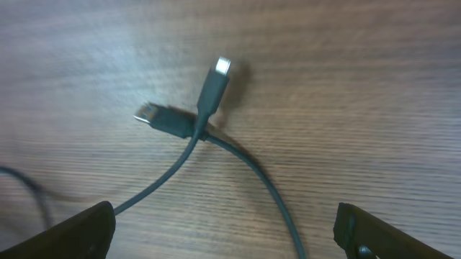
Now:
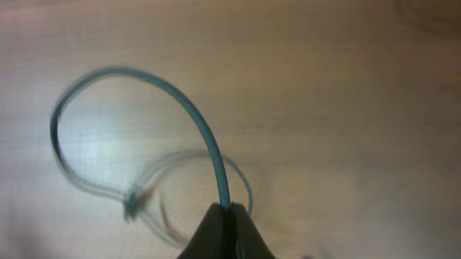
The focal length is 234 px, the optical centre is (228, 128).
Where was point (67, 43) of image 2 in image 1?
out of view
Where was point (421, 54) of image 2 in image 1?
out of view
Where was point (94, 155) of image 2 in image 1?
[134, 63]
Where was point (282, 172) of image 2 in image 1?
out of view
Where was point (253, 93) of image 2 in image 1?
out of view
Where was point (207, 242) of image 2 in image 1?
on the gripper
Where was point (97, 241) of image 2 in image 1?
[159, 211]
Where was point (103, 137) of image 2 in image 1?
[146, 25]
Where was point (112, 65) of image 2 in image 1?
out of view
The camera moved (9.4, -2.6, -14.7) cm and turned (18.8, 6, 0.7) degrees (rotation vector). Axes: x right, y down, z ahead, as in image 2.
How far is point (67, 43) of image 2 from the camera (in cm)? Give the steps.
Same point in image 1: out of view, so can't triangulate
Depth ≈ 33.4 cm
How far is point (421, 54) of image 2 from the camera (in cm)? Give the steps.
Same point in image 1: out of view, so can't triangulate
Depth ≈ 27.6 cm
